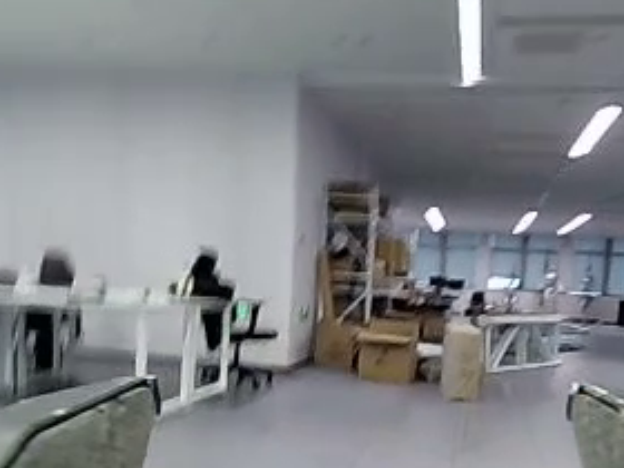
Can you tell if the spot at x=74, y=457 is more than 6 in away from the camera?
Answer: No.
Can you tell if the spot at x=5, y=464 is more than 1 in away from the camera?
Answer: Yes.
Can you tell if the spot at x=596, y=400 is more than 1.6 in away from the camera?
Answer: Yes.
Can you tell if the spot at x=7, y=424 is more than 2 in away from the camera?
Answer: Yes.
